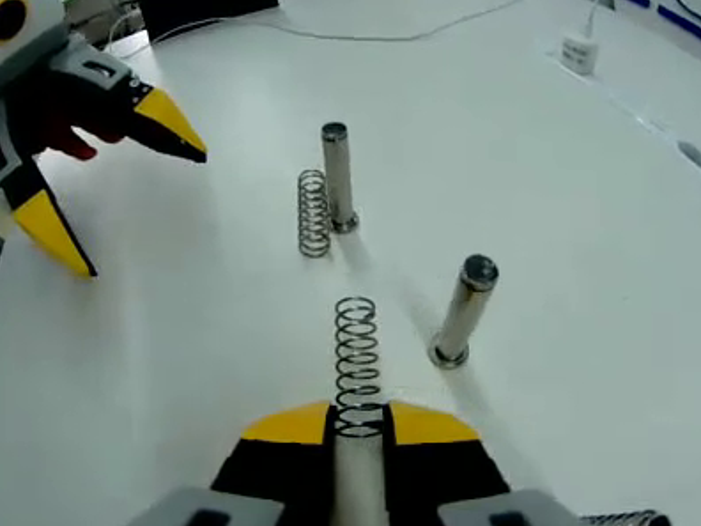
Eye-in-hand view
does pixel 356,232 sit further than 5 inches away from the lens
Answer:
yes
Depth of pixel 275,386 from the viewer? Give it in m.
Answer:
roughly 0.142 meters
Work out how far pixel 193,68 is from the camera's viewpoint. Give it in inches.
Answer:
roughly 13.9 inches
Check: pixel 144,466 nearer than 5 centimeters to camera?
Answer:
no
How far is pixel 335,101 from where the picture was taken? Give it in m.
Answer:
roughly 0.275 meters
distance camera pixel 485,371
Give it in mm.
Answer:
roughly 141 millimeters
